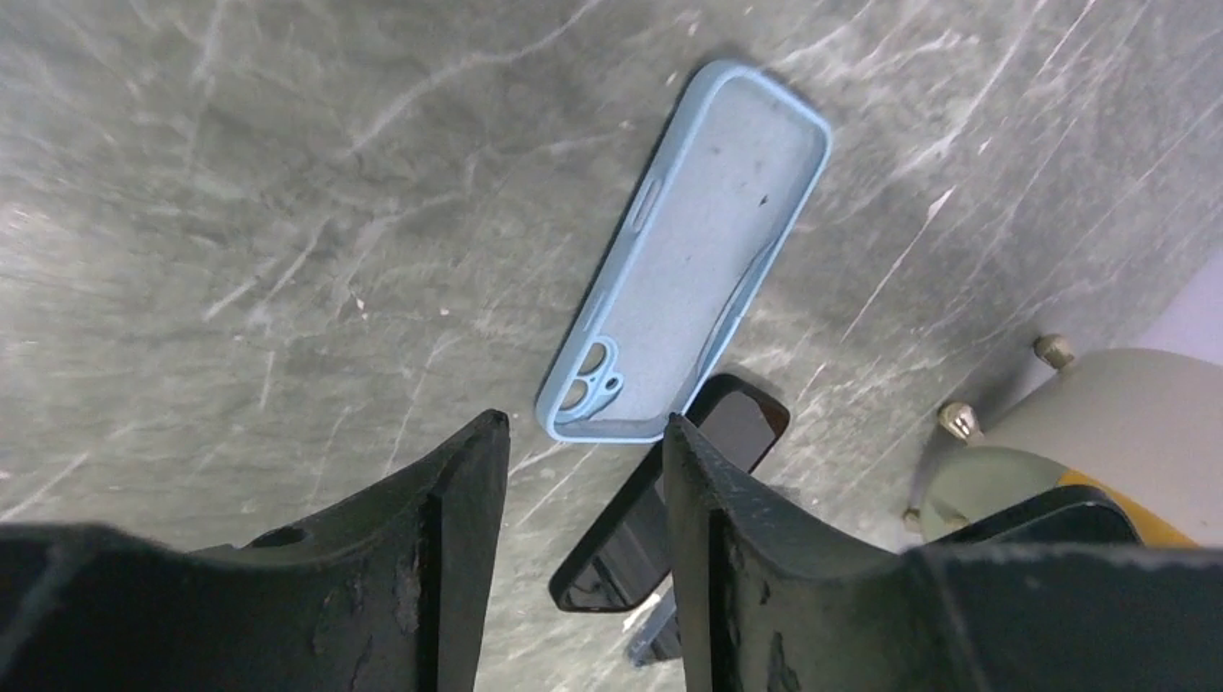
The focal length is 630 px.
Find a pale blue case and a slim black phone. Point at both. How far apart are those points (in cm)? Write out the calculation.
Pale blue case: at (740, 157), depth ≈ 23.1 cm
Slim black phone: at (609, 575), depth ≈ 32.9 cm
Gap across the image ≈ 19.7 cm
Depth gap = 32.9 − 23.1 = 9.8 cm
Total distance = √(gap across the image² + depth gap²) = √(19.7² + 9.8²) = 22.0 cm
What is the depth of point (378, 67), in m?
0.154
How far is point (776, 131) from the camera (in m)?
0.234
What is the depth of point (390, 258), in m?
0.182
